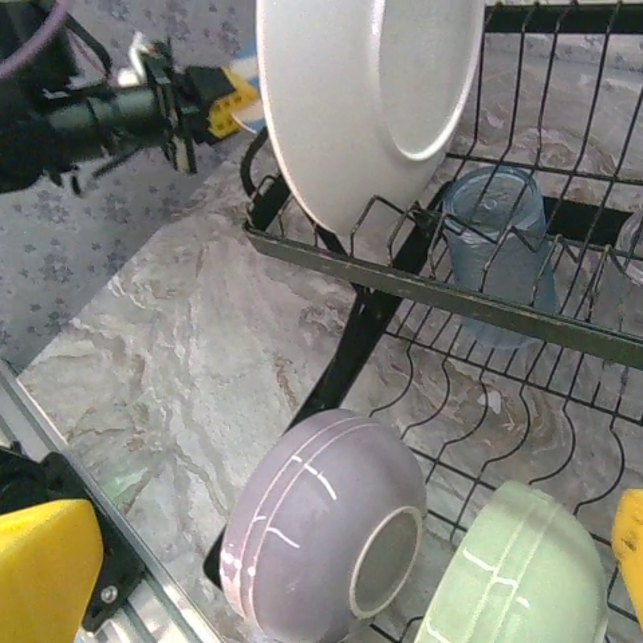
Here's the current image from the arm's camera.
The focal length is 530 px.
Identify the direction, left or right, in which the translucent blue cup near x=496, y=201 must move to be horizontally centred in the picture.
Left.
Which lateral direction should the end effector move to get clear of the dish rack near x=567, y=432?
Left.
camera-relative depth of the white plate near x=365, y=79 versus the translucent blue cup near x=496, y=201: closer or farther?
Closer.
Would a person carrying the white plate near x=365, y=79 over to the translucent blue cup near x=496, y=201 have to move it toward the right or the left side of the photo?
Right.
